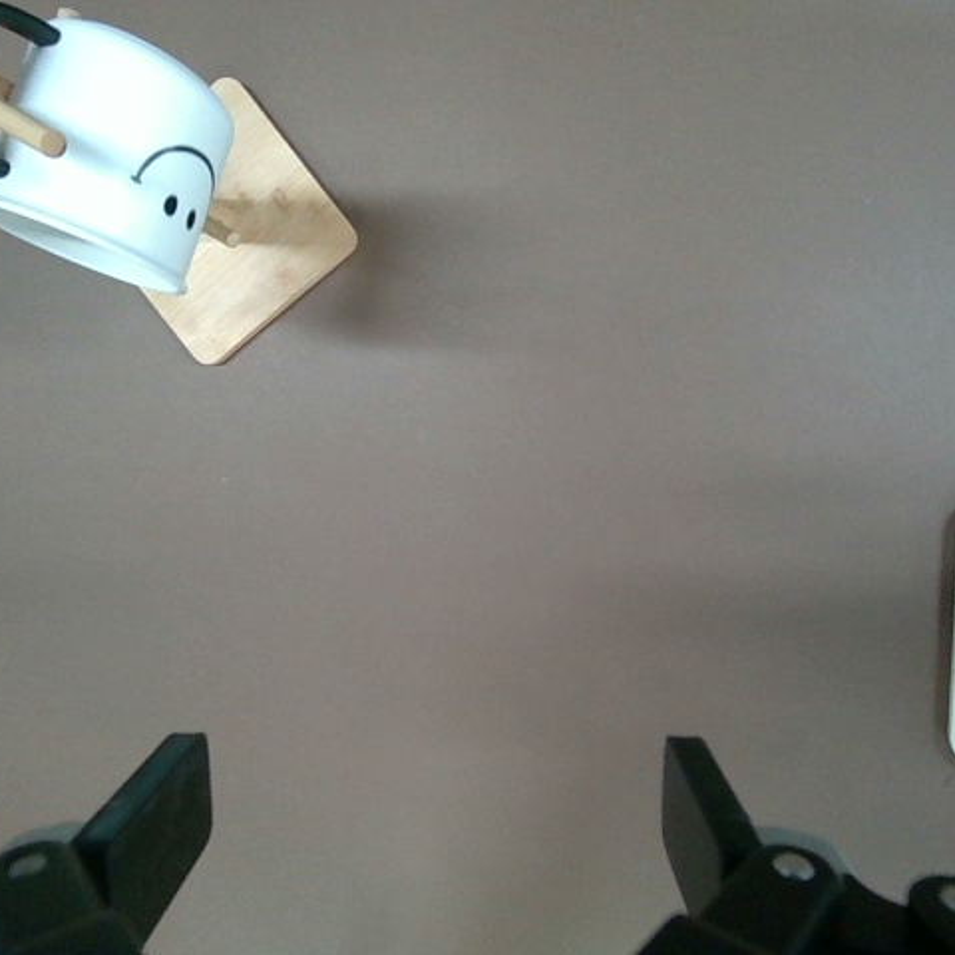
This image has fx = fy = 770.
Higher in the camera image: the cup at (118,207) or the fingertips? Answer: the cup at (118,207)
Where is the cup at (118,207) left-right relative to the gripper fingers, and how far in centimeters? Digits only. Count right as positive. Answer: -14.1
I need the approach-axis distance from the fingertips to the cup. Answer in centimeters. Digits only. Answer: 16.6
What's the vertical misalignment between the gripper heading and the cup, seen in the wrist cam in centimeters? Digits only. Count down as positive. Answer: -16.3
